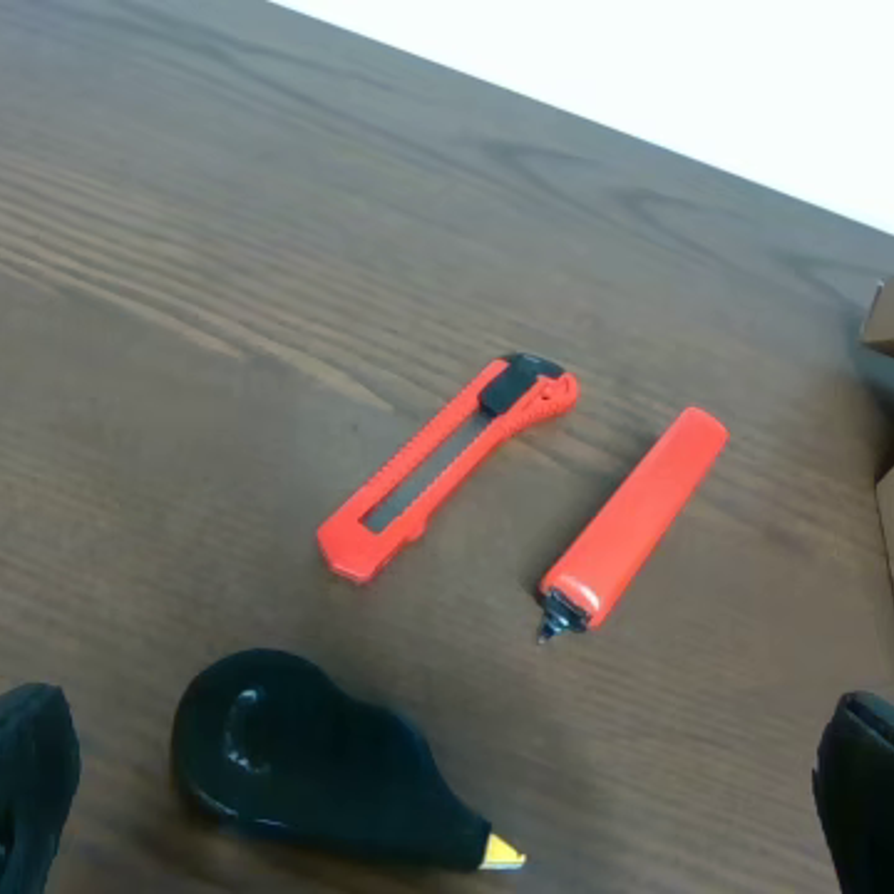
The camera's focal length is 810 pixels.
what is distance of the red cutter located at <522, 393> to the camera 0.325 m.
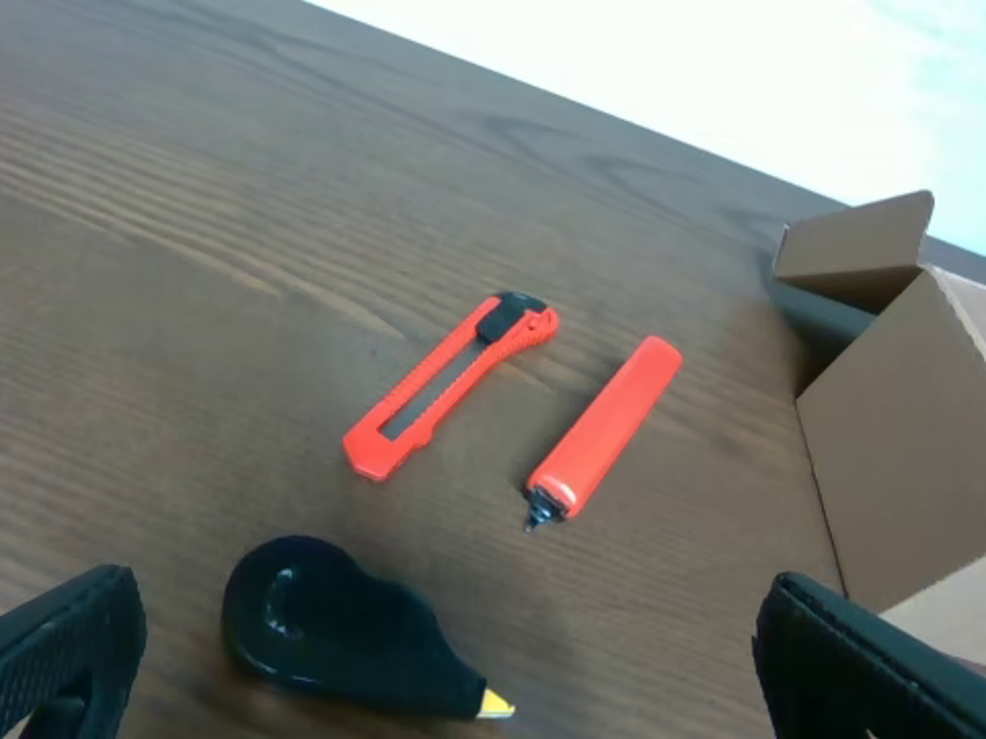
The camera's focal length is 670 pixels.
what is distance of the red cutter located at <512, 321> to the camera 0.326 m.
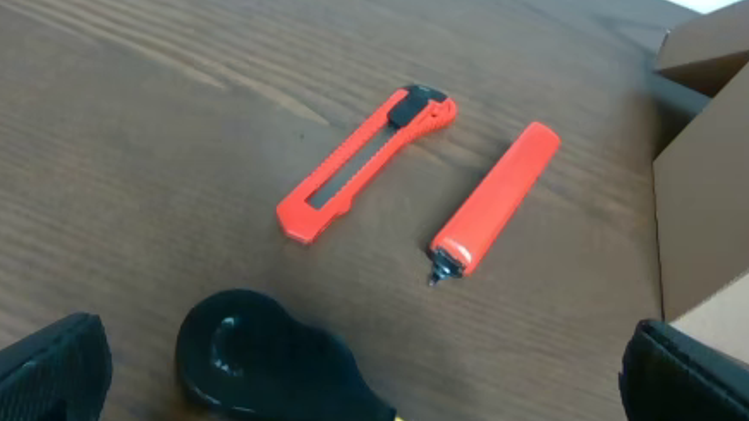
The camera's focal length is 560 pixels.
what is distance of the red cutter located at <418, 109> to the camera 0.326 m.
